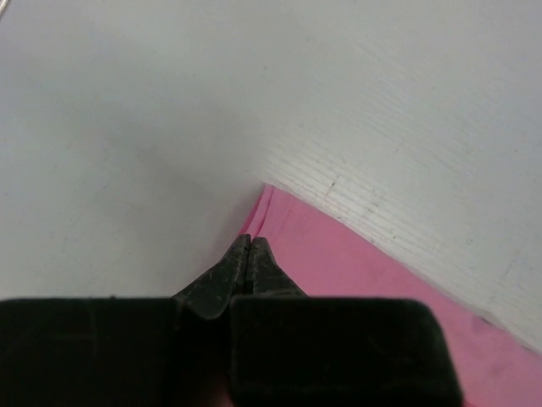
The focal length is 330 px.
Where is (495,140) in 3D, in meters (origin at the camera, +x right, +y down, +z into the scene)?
(0.152, -0.044, 0.216)

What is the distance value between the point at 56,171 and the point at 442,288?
270 mm

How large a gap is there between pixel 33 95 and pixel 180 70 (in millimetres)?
94

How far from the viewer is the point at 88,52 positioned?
0.204 m

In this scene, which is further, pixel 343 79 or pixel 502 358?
pixel 502 358

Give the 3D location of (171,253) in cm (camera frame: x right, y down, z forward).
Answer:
(-6.2, 3.1, 22.1)

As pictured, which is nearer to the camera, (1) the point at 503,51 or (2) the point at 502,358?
(1) the point at 503,51

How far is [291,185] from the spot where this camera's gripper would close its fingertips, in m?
0.078

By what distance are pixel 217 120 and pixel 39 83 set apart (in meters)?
0.113

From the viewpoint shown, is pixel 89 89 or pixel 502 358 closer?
pixel 89 89

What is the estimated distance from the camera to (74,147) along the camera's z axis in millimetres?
211

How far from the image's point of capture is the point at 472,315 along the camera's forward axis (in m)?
0.231

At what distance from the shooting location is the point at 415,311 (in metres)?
0.034

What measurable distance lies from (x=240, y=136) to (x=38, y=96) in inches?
5.08

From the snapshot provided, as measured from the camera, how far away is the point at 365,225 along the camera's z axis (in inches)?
8.74

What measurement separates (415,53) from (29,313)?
238 mm

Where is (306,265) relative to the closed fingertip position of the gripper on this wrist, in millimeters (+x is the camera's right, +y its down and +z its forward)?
(30, 18, 48)

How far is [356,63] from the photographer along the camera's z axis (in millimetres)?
208

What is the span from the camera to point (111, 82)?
207mm

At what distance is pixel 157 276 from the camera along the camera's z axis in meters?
0.223

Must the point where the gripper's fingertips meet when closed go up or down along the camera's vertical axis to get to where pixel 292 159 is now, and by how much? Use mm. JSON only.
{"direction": "up", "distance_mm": 47}

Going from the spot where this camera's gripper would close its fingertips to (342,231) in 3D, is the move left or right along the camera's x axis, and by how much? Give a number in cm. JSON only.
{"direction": "right", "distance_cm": 5.5}

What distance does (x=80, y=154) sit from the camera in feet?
0.695

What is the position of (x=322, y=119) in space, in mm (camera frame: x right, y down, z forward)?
(37, -56, 212)

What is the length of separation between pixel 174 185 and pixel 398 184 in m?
0.147
